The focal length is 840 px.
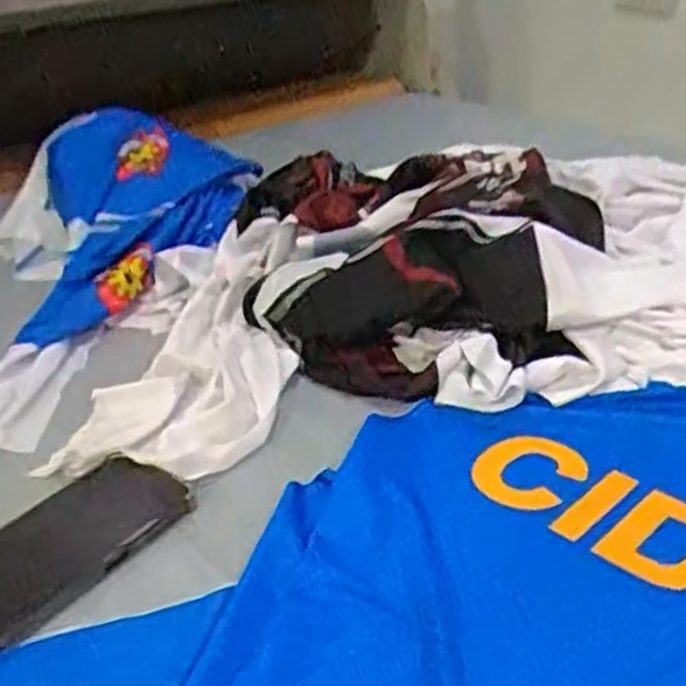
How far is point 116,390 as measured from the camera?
66.0cm

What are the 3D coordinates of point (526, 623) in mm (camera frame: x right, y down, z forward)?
(100, 153, 451)

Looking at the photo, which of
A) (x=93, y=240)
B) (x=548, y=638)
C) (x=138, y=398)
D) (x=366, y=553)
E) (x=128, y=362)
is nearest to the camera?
(x=548, y=638)

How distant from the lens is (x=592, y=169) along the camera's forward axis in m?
0.897

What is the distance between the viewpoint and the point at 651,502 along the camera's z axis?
0.540 metres

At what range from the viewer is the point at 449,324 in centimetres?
68.7

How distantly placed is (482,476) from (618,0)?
127.1cm

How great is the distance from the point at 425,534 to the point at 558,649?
10.9 cm

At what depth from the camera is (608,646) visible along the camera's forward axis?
0.432 meters

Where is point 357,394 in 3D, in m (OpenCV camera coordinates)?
(0.012, 0.043, 0.689)

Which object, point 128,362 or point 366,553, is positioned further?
point 128,362

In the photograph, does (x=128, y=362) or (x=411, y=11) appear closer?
(x=128, y=362)

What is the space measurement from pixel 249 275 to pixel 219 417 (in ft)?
0.652

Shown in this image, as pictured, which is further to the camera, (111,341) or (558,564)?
(111,341)

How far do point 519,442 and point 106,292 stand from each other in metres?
0.413

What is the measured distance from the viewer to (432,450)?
1.939 ft

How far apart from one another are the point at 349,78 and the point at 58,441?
1.116 m

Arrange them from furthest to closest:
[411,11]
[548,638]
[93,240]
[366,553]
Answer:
[411,11] > [93,240] > [366,553] > [548,638]

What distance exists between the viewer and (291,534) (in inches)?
20.71

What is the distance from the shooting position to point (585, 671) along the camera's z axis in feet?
1.371

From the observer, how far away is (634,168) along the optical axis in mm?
931

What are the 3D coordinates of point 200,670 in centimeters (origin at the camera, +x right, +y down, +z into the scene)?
(-7.6, 17.3, 44.1)

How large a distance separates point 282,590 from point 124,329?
0.373m
